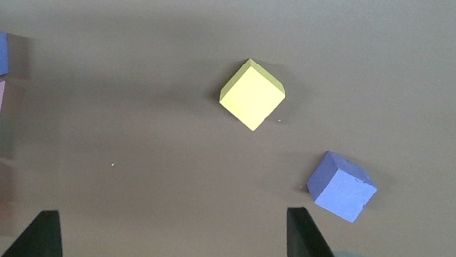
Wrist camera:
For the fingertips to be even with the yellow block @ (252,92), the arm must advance 31.8cm.
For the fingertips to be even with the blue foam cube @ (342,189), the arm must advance 31.9cm.
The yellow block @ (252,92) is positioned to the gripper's right.
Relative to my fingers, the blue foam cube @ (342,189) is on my right.
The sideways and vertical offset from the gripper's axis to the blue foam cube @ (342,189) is 19.9cm to the right and 12.8cm down.
